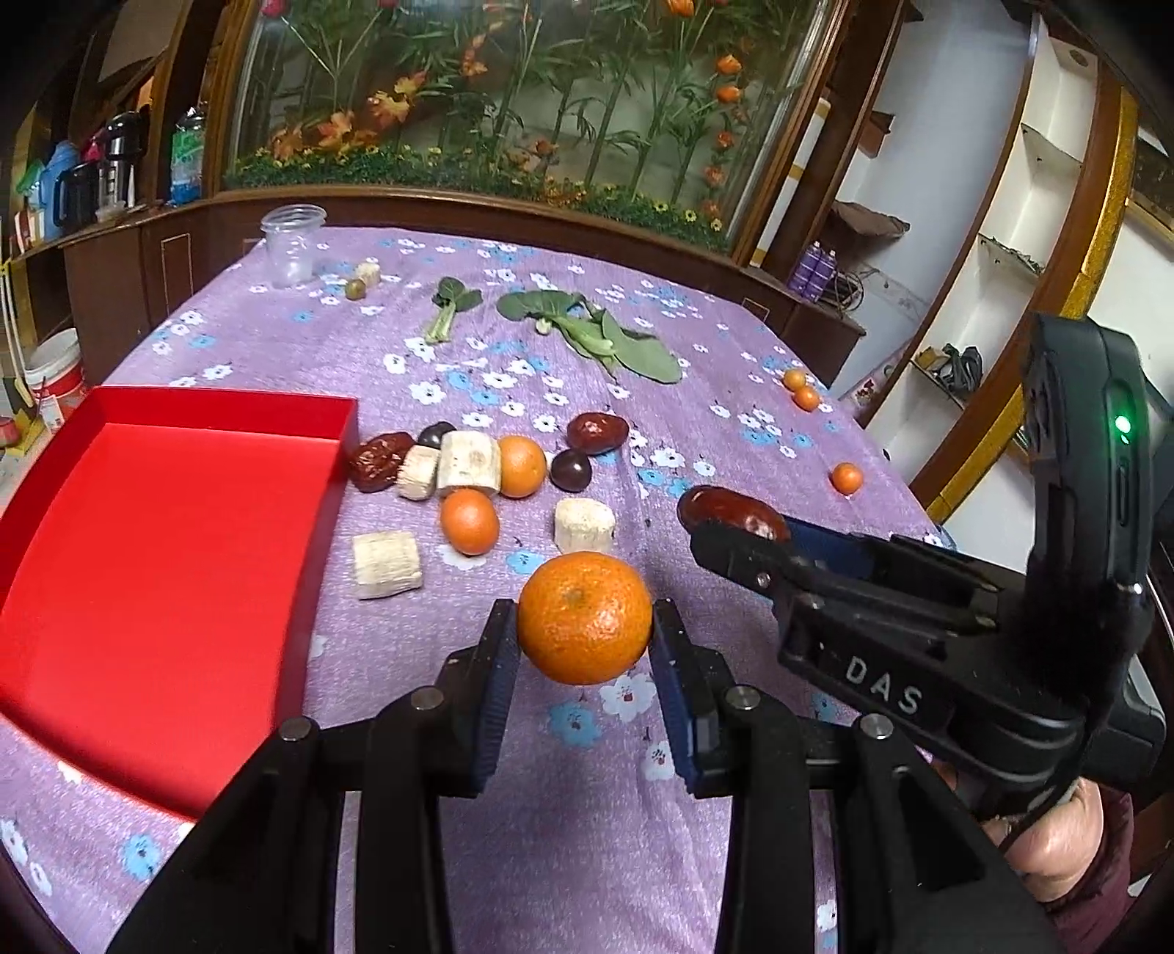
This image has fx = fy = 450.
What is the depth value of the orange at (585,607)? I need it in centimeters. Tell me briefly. Looks like 10.6cm.
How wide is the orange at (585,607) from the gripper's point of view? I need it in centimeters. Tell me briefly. About 3.4cm.
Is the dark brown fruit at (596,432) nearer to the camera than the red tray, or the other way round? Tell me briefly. It's the red tray.
